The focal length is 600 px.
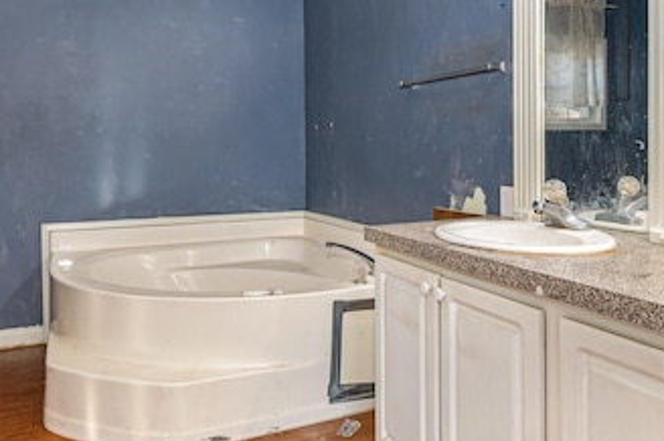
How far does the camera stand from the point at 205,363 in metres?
2.37

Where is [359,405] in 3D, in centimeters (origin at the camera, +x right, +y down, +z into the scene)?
(11, 73, 251)

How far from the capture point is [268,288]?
3370mm

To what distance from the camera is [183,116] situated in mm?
3596

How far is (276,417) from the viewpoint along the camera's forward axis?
7.77 ft

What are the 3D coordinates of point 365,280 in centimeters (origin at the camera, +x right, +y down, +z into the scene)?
(14, 25, 263)

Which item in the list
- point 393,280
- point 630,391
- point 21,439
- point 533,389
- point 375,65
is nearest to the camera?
point 630,391

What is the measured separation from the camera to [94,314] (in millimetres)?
2499

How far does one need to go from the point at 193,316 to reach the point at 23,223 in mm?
1541

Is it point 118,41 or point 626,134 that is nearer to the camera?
point 626,134

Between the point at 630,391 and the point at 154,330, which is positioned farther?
the point at 154,330

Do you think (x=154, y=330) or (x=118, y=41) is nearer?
(x=154, y=330)

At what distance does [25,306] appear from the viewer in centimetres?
336

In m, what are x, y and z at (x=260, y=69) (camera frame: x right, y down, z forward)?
(-0.46, -0.97, 3.74)

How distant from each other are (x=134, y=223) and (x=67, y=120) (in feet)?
2.27

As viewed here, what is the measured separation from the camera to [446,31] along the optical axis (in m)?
2.40

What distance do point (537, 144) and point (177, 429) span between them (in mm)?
1617

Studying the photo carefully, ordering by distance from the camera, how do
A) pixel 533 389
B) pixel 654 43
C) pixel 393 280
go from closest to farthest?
1. pixel 533 389
2. pixel 654 43
3. pixel 393 280

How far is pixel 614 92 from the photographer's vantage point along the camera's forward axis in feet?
5.56

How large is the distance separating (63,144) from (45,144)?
0.09 meters

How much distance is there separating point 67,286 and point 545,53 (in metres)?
2.14

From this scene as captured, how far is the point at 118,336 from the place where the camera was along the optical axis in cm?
244

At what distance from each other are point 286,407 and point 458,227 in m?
1.03
